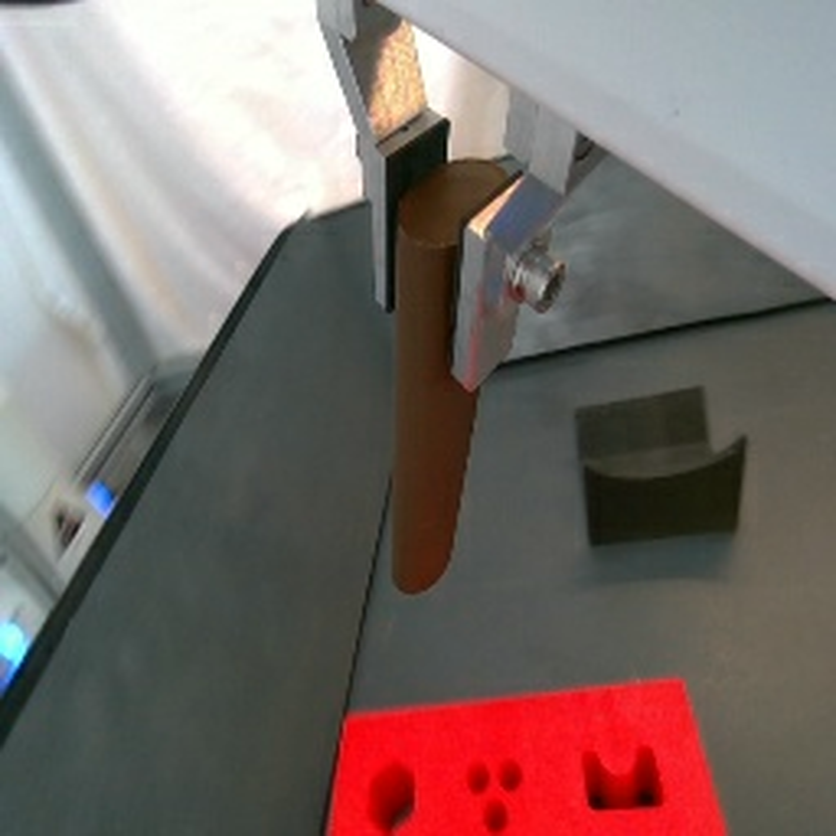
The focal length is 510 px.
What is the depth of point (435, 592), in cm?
47.7
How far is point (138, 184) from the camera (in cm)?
83.8
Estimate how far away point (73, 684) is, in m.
0.33
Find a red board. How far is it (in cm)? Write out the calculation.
Pixel: (618, 759)
Opposite edges: (341, 759), (703, 759)
Size in the image = 703 - 341 = 362 px
Real size: about 22.7 cm
Depth = focal length * real size / size in the image = 510 * 22.7 / 362 = 32.0 cm
